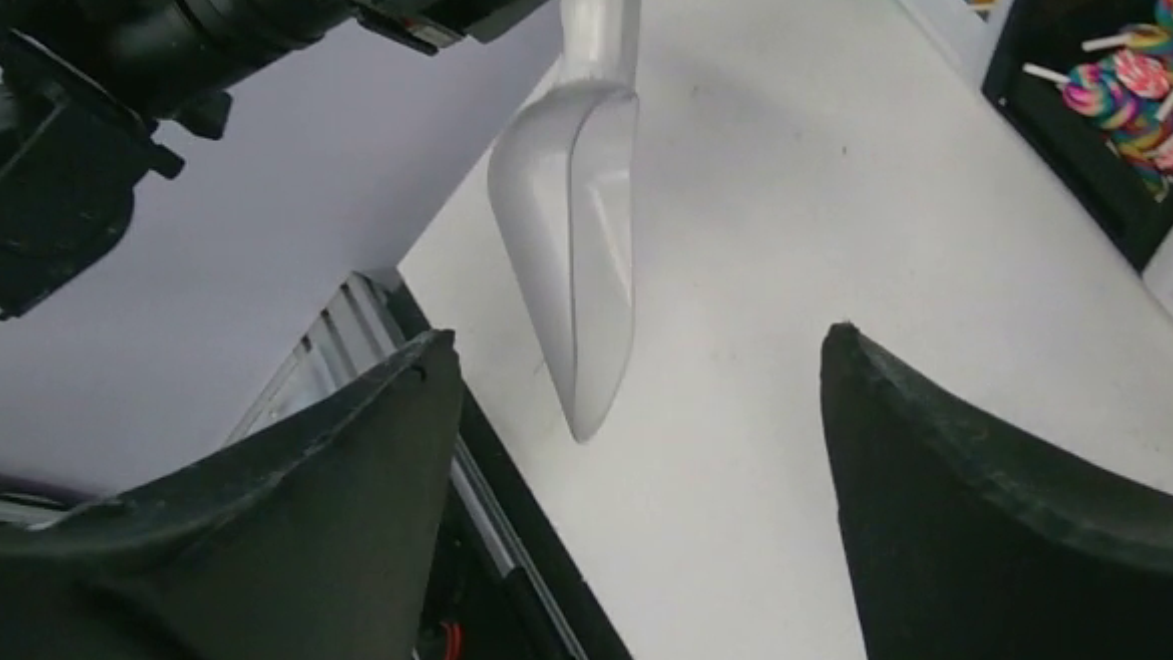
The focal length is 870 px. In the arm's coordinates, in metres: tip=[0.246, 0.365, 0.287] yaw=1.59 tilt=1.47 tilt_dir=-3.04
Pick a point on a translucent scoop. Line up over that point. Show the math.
Translucent scoop: pixel (560, 175)
Where the gripper would land: (1064, 587)
Error right in the picture: about -0.071 m
Error up in the picture: about 0.098 m
Picture right, in the arm's axes = (cos(yaw), sin(yaw)) = (cos(1.59), sin(1.59)) = (-0.019, 1.000)
Picture up, in the arm's axes = (-sin(yaw), cos(yaw)) = (-1.000, -0.019)
Move = error right * picture right + error up * picture up = -0.071 * (-0.019, 1.000) + 0.098 * (-1.000, -0.019) = (-0.097, -0.073) m
Target = tip + move = (0.246, 0.365) + (-0.097, -0.073) = (0.149, 0.292) m
Distance to move = sqrt((-0.097)^2 + (-0.073)^2) = 0.121 m
Lined up before the move (within 0.02 m)? 0.121 >= 0.02, so no
